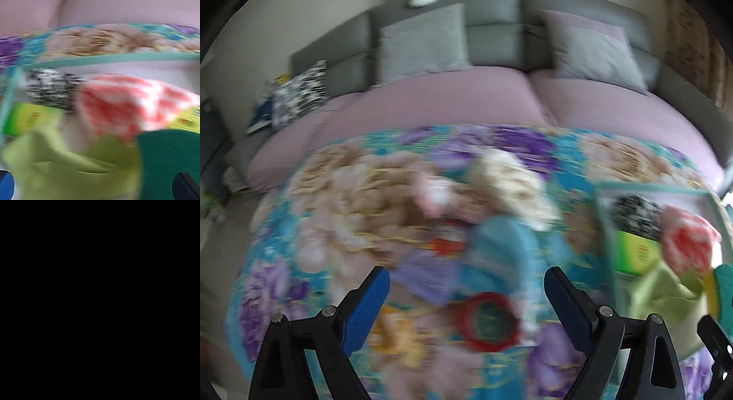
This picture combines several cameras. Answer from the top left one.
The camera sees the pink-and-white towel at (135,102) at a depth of 7 inches.
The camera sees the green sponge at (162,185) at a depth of 5 inches.
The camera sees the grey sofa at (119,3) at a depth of 19 inches.
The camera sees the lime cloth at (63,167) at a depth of 7 inches.
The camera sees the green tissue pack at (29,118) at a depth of 8 inches.
